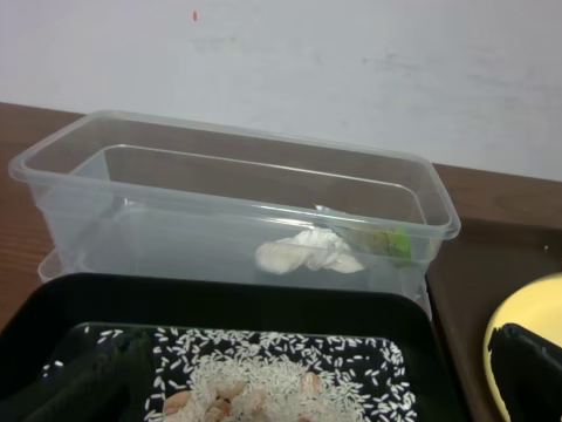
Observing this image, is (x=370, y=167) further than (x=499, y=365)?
Yes

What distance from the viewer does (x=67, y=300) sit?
0.27 meters

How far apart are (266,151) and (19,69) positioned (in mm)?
459

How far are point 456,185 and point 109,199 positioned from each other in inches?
17.85

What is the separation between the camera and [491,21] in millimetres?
476

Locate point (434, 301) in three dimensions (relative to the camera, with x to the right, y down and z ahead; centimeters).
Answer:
(13.7, 8.1, 32.7)

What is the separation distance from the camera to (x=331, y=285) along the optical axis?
11.26 inches

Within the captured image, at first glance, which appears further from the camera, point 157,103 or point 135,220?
point 157,103

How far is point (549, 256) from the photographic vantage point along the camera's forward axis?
1.304 ft

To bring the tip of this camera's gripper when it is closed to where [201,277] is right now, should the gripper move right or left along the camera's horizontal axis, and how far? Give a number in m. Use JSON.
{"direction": "left", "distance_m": 0.069}

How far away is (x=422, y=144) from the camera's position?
0.57 m

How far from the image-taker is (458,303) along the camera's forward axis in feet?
1.08

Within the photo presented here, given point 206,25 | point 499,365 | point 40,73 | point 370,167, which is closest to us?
point 499,365

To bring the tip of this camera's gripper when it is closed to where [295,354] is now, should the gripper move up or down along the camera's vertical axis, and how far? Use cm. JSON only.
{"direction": "down", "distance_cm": 6.8}

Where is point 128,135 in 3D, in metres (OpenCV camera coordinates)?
(-0.142, -0.071, 0.373)

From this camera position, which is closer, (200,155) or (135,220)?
(135,220)

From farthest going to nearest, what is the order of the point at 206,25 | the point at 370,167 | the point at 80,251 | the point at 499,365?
the point at 206,25 > the point at 370,167 > the point at 80,251 > the point at 499,365

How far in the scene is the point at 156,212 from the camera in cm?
26.9

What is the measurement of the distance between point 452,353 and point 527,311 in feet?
0.33

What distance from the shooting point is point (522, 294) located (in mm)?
334

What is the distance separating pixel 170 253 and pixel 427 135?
437 mm

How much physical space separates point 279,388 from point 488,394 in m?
0.15

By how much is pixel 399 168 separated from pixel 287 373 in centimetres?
20.8

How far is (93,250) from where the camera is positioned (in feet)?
0.99

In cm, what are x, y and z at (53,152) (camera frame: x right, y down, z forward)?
(-16.8, -4.3, 29.9)

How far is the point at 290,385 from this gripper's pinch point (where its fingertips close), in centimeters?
17.6

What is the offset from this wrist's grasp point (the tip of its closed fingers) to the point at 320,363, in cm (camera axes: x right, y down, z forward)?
(1.9, 7.4, 17.1)
